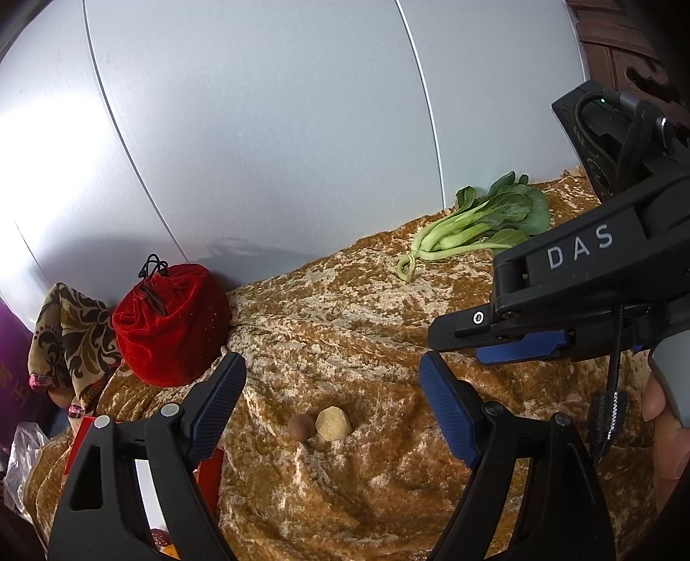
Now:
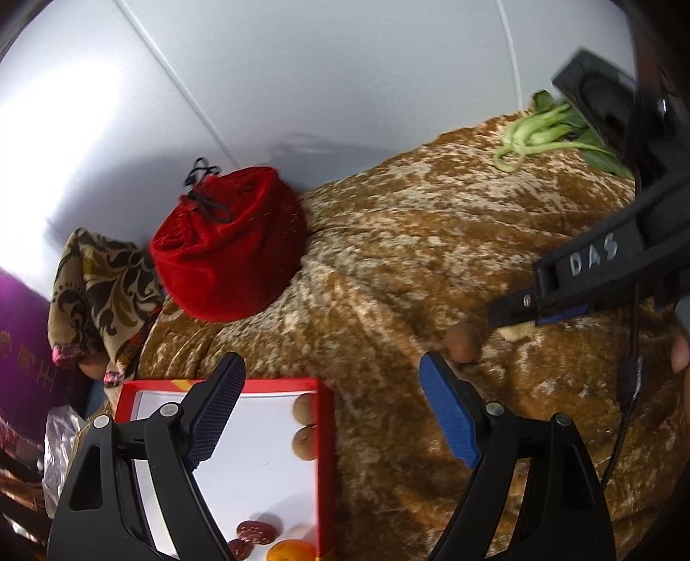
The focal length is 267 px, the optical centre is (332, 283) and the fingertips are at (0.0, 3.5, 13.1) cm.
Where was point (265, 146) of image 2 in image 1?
[206, 245]
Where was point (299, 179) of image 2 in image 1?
[235, 274]
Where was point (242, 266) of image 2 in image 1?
[171, 350]
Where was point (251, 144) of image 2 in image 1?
[195, 242]
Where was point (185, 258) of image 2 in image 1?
[133, 337]
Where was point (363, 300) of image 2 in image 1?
[248, 391]
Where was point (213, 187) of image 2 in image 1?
[157, 283]
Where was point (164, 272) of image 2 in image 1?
[121, 341]
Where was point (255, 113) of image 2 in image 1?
[197, 217]
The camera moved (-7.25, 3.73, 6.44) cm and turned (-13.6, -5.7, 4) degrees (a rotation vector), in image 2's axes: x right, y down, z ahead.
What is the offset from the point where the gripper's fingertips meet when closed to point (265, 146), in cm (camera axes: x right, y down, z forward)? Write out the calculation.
In image 1: (206, 245)
Lens distortion: too large to triangulate
Depth by eye ~ 28.1 cm
Right of the camera ~ -7.9 cm
Down from the camera ~ -16.3 cm
From the fingertips = (right, down, depth) - fingertips = (-7.9, -16.3, 28.1) - (0.0, 3.5, 13.1) = (-7.9, -19.8, 15.0) cm
Would the fingertips close on that exact spot? no
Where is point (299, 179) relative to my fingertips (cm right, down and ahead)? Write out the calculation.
In image 1: (235, 274)
Lens distortion: too large to triangulate
Depth by eye ~ 32.0 cm
Right of the camera ~ -4.2 cm
Down from the camera ~ -13.2 cm
From the fingertips = (right, down, depth) - fingertips = (-4.2, -13.2, 32.0) - (0.0, 3.5, 13.1) = (-4.2, -16.7, 18.9) cm
Would the fingertips close on that exact spot? no
